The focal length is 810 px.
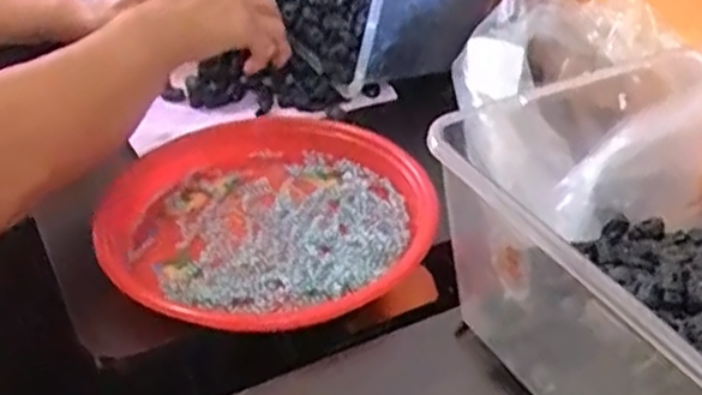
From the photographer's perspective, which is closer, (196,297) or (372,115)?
(196,297)

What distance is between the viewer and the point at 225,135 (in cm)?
70.8

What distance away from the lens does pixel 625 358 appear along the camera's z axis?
1.415 ft

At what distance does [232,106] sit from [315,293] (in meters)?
0.300

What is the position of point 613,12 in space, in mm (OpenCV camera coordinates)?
(222, -156, 681)

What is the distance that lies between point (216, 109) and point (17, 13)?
10.22 inches

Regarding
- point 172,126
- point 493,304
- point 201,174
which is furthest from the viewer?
point 172,126

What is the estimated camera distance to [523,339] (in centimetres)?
48.8

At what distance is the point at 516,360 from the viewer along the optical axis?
1.594 ft

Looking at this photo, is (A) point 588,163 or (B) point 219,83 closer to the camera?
(A) point 588,163

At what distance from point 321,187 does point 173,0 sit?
0.247 metres

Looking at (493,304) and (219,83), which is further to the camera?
(219,83)

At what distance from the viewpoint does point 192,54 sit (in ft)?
2.544

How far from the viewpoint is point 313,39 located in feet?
2.641

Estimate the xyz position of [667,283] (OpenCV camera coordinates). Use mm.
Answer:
(184, 50, 463)

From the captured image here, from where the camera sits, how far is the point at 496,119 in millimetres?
654

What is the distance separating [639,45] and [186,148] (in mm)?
383

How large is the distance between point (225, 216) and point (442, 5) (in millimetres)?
305

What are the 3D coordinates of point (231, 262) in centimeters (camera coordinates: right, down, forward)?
(-8.6, 4.6, 58.0)

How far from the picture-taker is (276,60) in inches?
31.82

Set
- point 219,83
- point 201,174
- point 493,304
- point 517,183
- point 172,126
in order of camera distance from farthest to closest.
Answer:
point 219,83 > point 172,126 > point 201,174 > point 517,183 > point 493,304

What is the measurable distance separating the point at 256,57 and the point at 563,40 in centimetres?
29.3

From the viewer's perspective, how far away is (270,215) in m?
0.621
